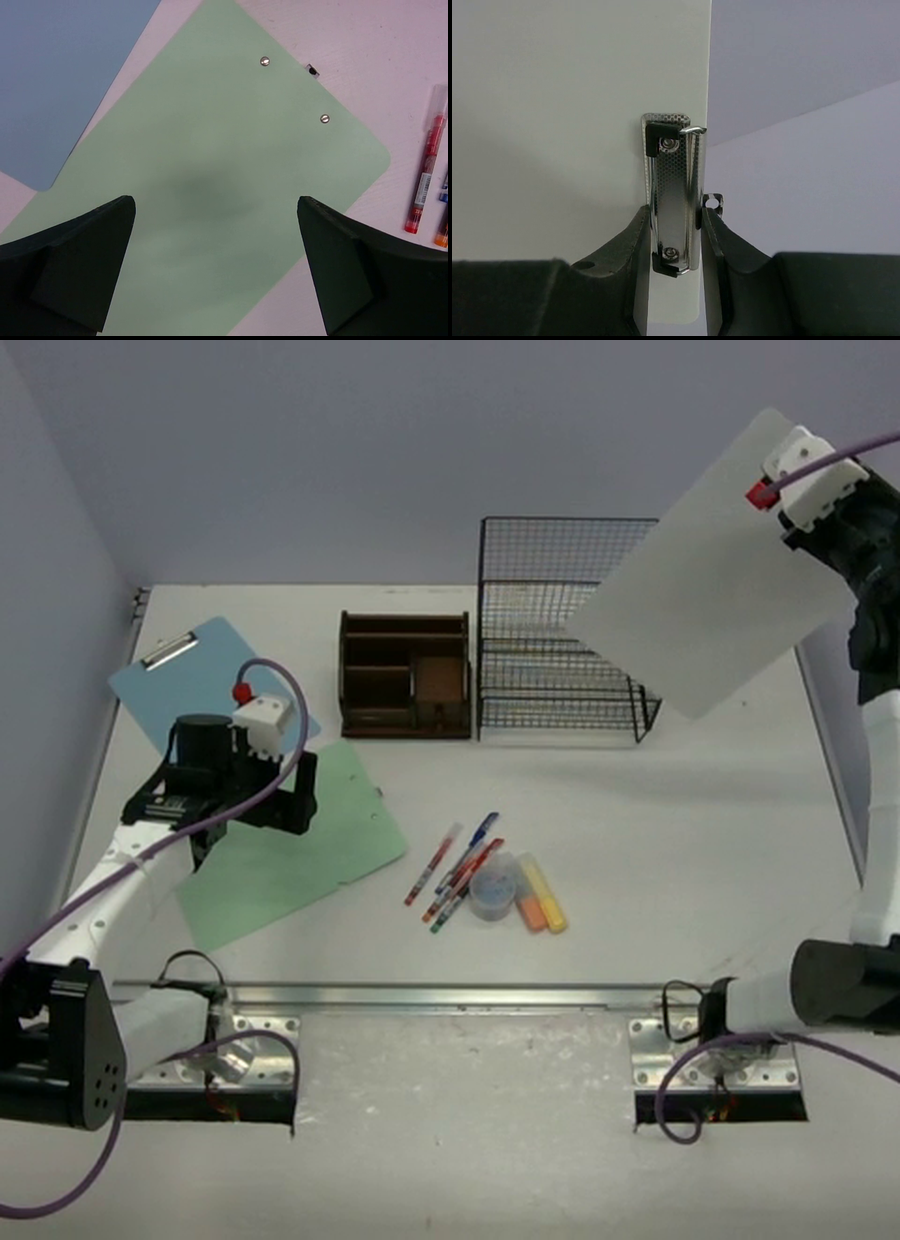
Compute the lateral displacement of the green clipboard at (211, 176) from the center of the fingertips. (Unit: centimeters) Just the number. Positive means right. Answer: -0.8
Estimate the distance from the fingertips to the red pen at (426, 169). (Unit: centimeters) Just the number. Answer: 22.0
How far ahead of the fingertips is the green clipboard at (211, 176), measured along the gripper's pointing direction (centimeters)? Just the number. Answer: 7.2
